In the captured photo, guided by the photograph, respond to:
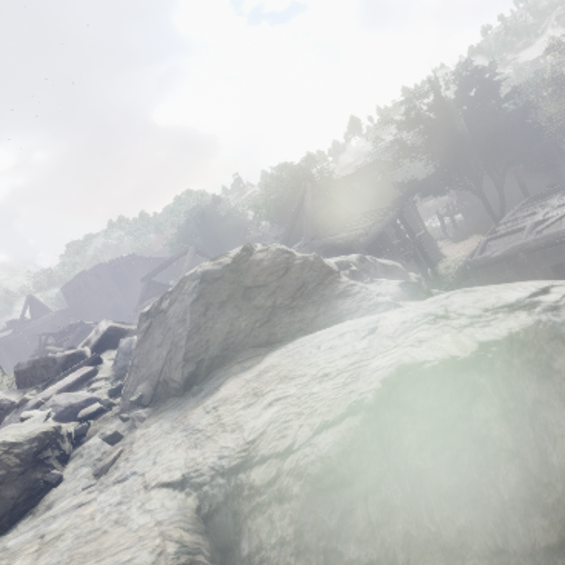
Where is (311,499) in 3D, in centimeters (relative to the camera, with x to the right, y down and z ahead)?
(9, 58, 138)

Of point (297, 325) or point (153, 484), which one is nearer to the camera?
point (153, 484)

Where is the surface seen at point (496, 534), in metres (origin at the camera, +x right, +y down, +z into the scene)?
(0.63, 0.74, 1.41)

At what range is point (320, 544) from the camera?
133cm

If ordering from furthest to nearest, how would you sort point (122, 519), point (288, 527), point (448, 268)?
point (448, 268), point (122, 519), point (288, 527)

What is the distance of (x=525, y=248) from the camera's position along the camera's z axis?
16933 mm

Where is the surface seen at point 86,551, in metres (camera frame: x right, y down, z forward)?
(-0.53, 0.75, 1.55)

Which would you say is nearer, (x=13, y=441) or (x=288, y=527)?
(x=288, y=527)

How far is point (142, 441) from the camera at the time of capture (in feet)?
7.96

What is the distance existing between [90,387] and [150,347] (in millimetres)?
1386

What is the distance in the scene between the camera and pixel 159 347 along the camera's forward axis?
3123 mm

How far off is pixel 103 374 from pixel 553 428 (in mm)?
3797

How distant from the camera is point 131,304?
231ft

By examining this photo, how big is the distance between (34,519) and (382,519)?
1.61 metres

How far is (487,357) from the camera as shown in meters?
1.51

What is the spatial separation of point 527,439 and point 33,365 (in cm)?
460

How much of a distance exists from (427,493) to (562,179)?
43502 mm

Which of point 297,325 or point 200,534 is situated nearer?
point 200,534

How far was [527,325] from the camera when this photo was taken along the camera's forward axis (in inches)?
64.4

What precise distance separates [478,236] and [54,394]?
38.5m

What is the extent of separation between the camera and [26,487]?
2513mm

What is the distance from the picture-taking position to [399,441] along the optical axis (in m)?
1.41

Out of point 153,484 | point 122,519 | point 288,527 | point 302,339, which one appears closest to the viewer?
point 288,527
